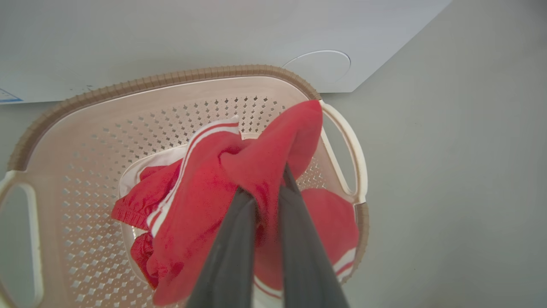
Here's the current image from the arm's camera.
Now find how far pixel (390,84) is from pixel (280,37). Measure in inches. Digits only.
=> 14.0
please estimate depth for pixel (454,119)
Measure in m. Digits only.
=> 0.479
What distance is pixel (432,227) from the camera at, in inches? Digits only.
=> 15.4
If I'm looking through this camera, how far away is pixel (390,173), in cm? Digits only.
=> 41.0
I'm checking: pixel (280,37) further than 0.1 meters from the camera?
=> Yes
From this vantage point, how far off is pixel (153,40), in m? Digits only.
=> 0.217
